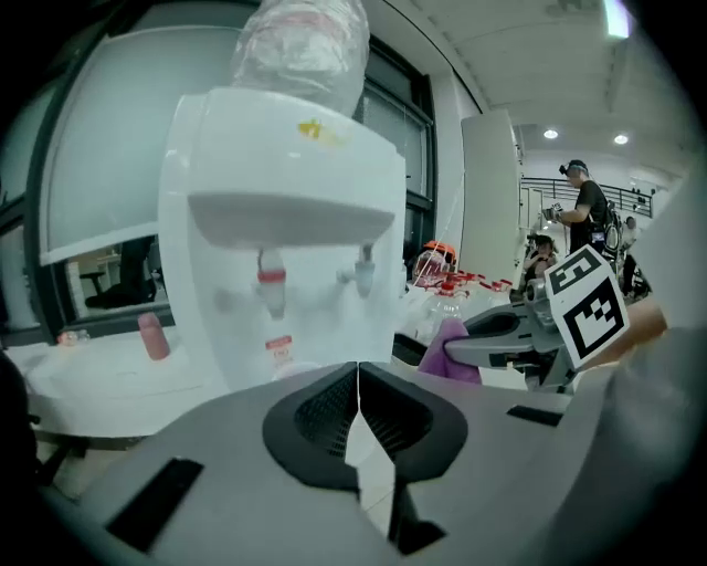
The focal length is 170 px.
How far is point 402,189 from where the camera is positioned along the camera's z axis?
230mm

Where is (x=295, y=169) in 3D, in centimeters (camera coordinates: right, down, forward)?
(-5.4, -10.4, 13.2)

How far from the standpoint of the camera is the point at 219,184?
99mm

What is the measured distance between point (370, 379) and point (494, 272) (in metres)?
1.42

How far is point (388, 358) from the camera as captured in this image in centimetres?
31.2

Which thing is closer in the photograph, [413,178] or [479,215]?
[479,215]

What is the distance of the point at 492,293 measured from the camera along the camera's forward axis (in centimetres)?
81.3

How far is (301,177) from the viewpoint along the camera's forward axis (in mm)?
137

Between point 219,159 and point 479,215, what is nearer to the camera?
point 219,159

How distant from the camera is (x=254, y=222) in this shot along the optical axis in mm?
152

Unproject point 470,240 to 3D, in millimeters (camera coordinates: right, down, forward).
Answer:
(917, -334, 1152)

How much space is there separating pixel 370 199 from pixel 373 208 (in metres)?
0.01

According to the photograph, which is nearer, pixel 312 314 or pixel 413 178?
pixel 312 314

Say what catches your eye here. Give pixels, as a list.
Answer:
- clear bottle (304, 50)

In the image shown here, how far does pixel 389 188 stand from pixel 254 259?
190 millimetres

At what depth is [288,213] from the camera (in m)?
0.17

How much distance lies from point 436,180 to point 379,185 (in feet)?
4.87

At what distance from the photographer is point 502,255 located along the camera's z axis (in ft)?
3.24
